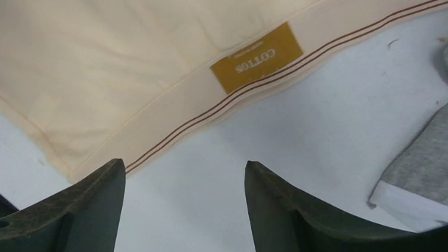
Someone who gets it wrong says the tan woven label at x=255, y=58 is on which side of the gripper in the camera view, right or left? Answer in JSON.
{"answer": "left"}

If every pixel's y is replaced by the image height minus y, which side of the cream waistband at x=380, y=13 does the tan woven label at x=255, y=58 land on, left or right? Answer in JSON.
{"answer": "left"}

Cropping slivers off the image's upper edge, which object is lost sooner, the cream waistband at x=380, y=13 or the tan woven label at x=255, y=58? Answer in JSON.
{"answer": "the cream waistband"}

Which of the tan woven label at x=255, y=58 or the cream waistband at x=380, y=13 leaves more empty space between itself and the bottom of the image? Answer in JSON.
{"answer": "the cream waistband"}

